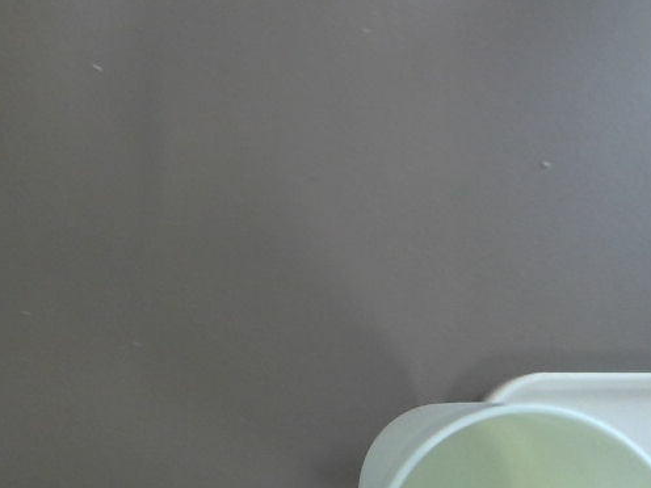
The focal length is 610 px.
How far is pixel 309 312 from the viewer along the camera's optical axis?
0.808 feet

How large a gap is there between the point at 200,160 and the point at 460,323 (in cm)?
12.8

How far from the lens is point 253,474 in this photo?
232mm

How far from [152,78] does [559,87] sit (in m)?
0.19

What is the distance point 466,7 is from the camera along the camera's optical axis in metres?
0.29

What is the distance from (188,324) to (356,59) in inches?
5.33

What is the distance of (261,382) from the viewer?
0.24 meters

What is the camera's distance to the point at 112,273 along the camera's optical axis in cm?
23.1

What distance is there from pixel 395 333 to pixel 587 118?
144 millimetres

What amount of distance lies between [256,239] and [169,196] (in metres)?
0.04

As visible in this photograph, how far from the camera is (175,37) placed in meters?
0.25

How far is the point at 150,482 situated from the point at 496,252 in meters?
0.17

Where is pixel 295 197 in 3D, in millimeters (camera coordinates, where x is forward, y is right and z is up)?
(253, -12, 19)

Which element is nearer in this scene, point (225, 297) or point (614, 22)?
point (225, 297)

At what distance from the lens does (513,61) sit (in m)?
0.29

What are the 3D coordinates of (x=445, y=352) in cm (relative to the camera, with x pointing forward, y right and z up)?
(25.7, 5.0, -4.5)

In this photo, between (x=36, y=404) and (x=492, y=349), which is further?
(x=492, y=349)

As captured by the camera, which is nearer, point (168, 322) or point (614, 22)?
point (168, 322)

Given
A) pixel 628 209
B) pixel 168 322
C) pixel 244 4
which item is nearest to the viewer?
pixel 168 322

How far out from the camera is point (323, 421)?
0.791 ft

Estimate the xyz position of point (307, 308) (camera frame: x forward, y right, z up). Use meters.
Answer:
(0.246, -0.007, -0.026)

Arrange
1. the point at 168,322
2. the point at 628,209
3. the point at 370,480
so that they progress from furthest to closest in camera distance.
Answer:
the point at 628,209 > the point at 168,322 > the point at 370,480

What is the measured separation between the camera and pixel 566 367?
269 millimetres
